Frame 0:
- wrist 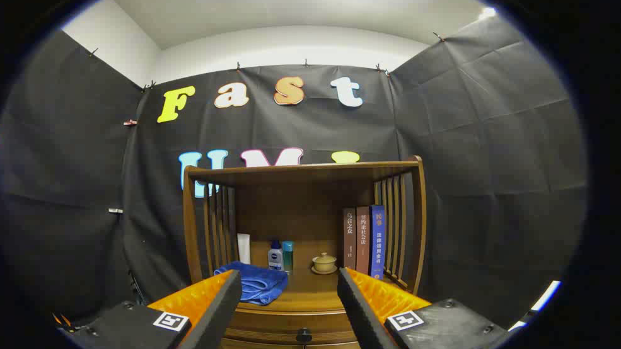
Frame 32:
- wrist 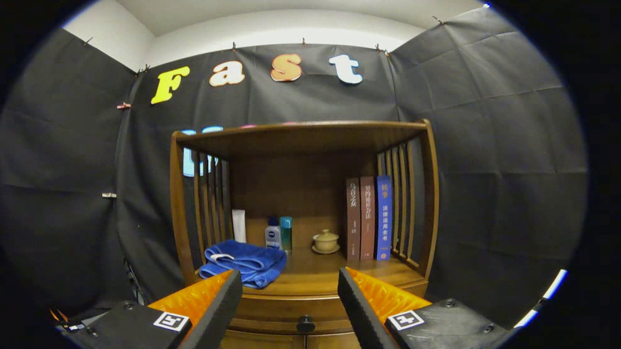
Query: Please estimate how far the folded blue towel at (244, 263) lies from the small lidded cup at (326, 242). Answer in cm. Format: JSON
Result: {"answer_cm": 26.7}
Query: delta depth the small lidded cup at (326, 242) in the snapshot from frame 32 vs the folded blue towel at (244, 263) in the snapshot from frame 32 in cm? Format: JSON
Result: {"answer_cm": 17.7}
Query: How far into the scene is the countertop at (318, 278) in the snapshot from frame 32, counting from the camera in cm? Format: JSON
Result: {"answer_cm": 42.6}
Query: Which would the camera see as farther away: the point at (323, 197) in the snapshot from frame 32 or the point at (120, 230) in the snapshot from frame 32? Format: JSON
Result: {"answer": "point at (120, 230) in the snapshot from frame 32"}
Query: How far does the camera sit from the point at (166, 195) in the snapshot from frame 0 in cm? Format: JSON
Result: {"answer_cm": 102.4}
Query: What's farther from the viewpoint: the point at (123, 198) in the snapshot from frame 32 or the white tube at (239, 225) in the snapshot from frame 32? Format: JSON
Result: {"answer": "point at (123, 198) in the snapshot from frame 32"}
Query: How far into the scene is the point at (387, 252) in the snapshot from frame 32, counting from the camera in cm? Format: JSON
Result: {"answer_cm": 50.3}
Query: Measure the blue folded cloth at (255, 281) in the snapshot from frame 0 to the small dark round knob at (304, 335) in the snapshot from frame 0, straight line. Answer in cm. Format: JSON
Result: {"answer_cm": 20.8}
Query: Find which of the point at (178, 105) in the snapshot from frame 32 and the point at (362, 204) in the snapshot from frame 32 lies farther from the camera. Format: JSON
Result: {"answer": "point at (178, 105) in the snapshot from frame 32"}
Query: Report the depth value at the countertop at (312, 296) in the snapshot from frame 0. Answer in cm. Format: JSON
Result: {"answer_cm": 45.7}
